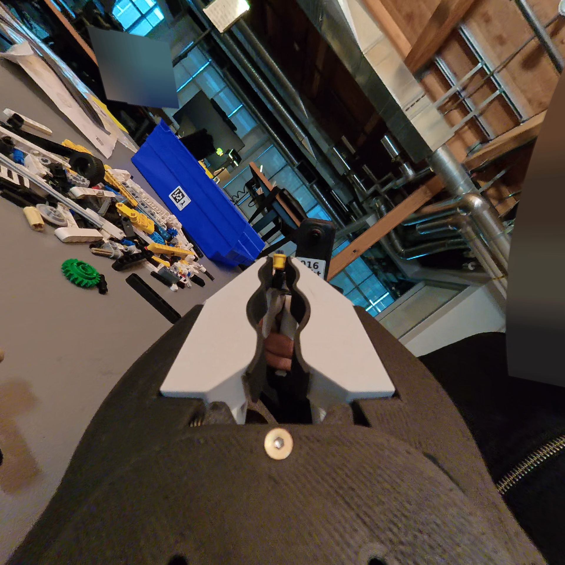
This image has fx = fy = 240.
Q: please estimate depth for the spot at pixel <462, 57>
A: 7.8ft
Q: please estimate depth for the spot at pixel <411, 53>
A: 7.7ft
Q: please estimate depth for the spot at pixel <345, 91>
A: 11.7ft
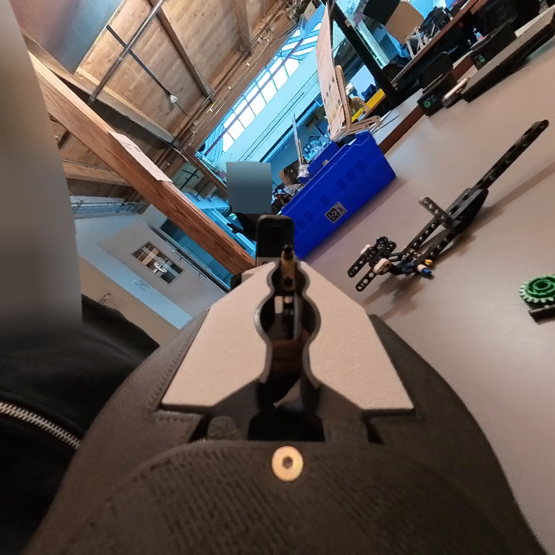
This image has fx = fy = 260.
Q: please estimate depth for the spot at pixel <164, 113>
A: 16.2ft
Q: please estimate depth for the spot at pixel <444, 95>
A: 1.9ft
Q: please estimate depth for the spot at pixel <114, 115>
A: 12.8ft
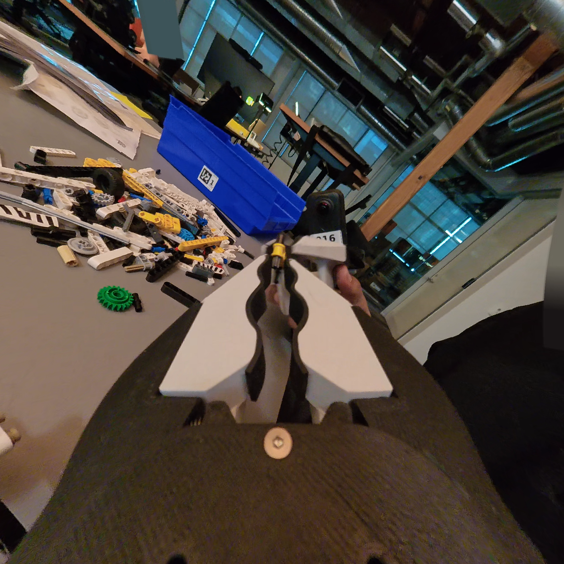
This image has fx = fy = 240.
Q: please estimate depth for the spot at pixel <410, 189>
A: 8.4ft
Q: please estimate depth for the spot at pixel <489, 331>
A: 0.9ft
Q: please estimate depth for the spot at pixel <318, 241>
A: 0.6ft
